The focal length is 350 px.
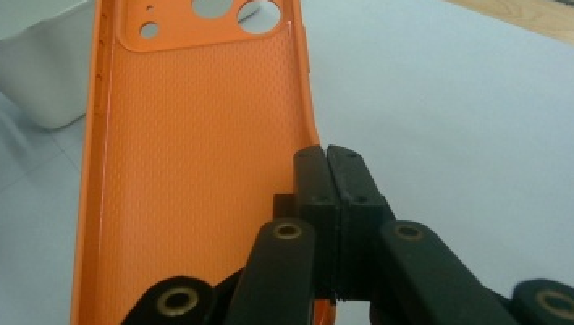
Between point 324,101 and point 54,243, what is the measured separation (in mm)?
241

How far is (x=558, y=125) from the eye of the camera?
0.271 metres

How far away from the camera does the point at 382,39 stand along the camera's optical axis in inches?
13.95

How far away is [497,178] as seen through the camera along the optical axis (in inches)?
9.84

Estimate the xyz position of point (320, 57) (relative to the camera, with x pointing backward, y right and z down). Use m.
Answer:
(-0.347, 0.034, -0.104)

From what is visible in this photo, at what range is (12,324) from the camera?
0.749ft

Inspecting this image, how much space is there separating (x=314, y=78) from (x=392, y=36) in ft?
0.321

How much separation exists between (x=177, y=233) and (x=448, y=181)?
208 millimetres

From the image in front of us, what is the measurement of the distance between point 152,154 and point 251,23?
31.1cm

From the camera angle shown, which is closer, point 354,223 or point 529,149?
point 354,223

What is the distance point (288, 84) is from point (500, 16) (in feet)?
1.232

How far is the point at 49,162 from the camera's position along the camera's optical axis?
0.305 m

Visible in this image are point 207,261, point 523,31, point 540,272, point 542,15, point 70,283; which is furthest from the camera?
point 542,15

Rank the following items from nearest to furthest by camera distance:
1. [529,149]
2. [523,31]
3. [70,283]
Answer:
[70,283]
[529,149]
[523,31]

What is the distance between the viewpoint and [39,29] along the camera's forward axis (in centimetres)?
26.1

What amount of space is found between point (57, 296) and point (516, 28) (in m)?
0.456

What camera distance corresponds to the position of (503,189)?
244mm

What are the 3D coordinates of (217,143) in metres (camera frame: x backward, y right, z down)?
(-0.119, -0.023, -0.007)

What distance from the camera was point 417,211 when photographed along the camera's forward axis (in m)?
0.242

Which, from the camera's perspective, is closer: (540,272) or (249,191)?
(249,191)

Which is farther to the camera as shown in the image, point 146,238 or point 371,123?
point 371,123

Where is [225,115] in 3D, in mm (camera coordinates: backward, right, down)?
(-124, -22, -17)

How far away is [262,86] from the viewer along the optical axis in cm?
12.8
